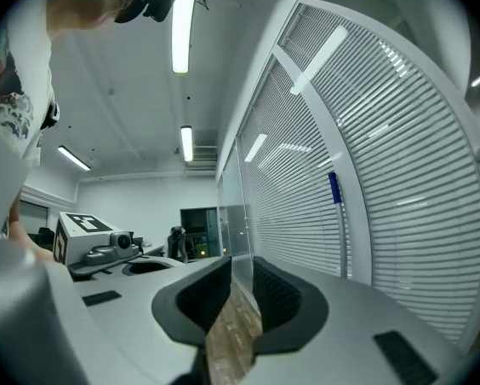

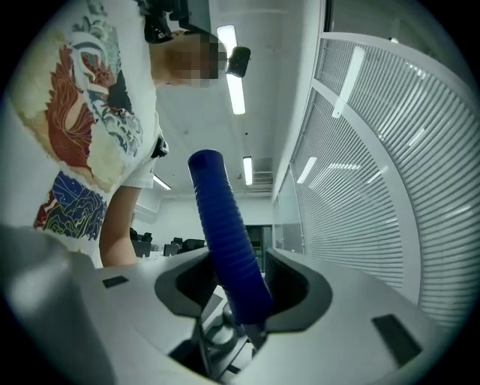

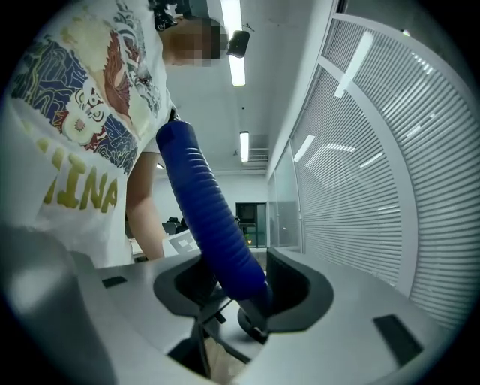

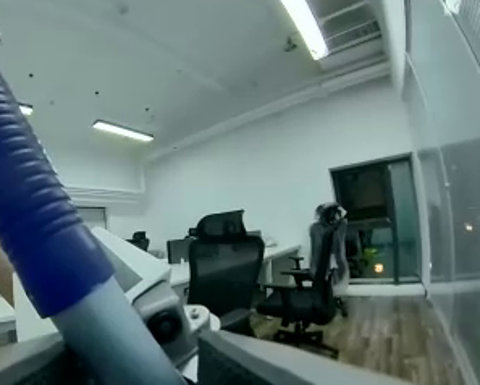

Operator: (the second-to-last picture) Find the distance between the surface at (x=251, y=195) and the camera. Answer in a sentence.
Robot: Seen from the camera, the surface at (x=251, y=195) lies at a depth of 4.69 metres.
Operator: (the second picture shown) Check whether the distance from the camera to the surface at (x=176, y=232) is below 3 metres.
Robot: no
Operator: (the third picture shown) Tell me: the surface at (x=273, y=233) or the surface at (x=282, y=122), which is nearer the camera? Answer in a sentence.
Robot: In the comparison between the surface at (x=273, y=233) and the surface at (x=282, y=122), the closer to the camera is the surface at (x=282, y=122).
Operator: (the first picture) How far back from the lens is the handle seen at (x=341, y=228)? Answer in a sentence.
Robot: The handle seen at (x=341, y=228) lies at roughly 0.48 metres from the camera.
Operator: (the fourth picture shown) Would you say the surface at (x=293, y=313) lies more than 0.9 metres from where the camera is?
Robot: yes
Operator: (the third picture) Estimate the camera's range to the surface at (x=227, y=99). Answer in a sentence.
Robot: The depth of the surface at (x=227, y=99) is 2.15 metres.
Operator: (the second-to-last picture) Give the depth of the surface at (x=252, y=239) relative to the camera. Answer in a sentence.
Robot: From where the picture was taken, the surface at (x=252, y=239) is about 4.40 metres away.
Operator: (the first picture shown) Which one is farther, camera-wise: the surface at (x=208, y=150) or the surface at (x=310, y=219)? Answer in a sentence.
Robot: Of the surface at (x=208, y=150) and the surface at (x=310, y=219), the more remote from the camera is the surface at (x=208, y=150).
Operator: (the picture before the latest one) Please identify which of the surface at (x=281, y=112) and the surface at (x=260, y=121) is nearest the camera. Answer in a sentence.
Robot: Of the surface at (x=281, y=112) and the surface at (x=260, y=121), nearest the camera position is the surface at (x=281, y=112).
